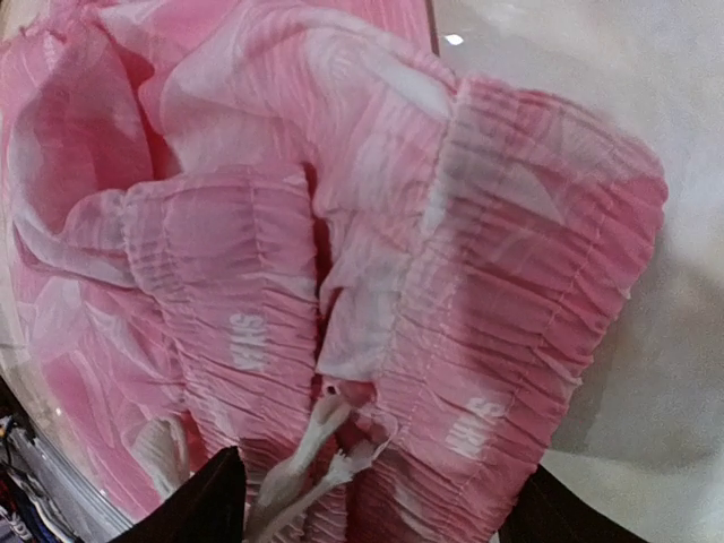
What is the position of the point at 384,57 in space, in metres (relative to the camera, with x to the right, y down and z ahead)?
(0.005, -0.048, 0.078)

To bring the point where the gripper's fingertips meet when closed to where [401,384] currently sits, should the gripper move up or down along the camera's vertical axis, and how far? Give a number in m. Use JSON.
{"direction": "up", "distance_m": 0.030}

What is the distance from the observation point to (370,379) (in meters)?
0.078

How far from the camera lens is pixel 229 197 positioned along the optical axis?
81mm

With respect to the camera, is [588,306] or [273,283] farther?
[273,283]

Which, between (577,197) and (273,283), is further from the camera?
(273,283)

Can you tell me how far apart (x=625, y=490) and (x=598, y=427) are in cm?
3.1

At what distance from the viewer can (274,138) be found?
96 millimetres

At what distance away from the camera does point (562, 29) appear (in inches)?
2.66

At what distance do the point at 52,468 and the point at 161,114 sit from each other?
58.2cm

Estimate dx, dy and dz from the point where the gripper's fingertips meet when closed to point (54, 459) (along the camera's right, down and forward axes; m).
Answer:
(-0.410, 0.198, 0.259)

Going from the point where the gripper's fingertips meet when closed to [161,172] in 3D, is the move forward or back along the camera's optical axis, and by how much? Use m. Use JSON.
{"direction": "forward", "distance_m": 0.029}

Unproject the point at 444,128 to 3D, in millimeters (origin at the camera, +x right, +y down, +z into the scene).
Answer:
(16, -28, 71)

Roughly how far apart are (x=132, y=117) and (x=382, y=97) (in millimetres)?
104

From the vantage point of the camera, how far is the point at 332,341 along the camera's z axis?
8.2 centimetres

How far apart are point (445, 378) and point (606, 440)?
2.53 inches

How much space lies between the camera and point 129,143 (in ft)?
0.402

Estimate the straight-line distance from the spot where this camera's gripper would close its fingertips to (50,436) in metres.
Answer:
0.455

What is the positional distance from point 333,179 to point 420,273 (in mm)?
30

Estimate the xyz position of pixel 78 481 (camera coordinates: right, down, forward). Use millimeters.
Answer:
(-339, 251, 323)

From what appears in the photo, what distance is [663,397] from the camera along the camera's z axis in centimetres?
7.9

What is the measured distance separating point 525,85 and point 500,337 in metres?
0.056

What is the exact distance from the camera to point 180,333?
0.093m

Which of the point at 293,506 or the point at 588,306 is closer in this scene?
the point at 588,306

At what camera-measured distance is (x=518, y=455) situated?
0.066 meters
